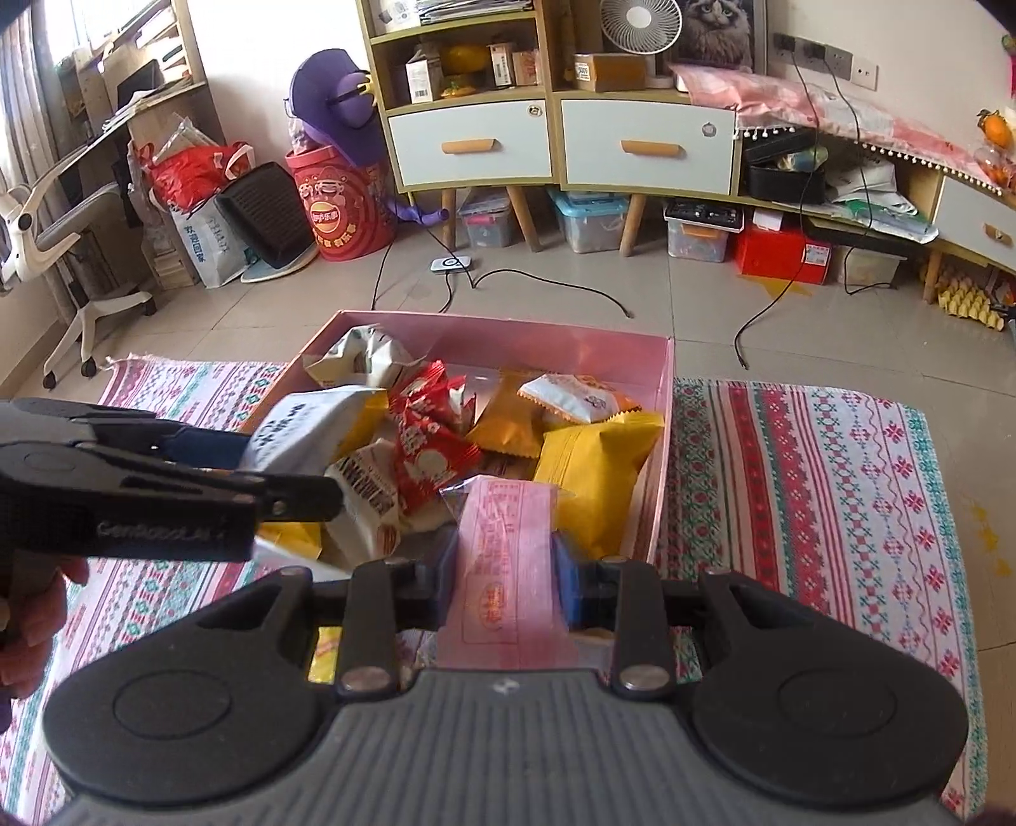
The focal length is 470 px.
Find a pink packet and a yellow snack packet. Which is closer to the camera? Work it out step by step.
Pink packet: at (506, 623), depth ≈ 11.5 cm
Yellow snack packet: at (594, 462), depth ≈ 20.9 cm
Compare the depths: 11.5 < 20.9
Answer: pink packet
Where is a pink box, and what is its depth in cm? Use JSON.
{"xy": [636, 363], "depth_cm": 29.8}
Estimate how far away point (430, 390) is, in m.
0.252
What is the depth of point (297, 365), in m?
0.313
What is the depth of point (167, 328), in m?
1.196
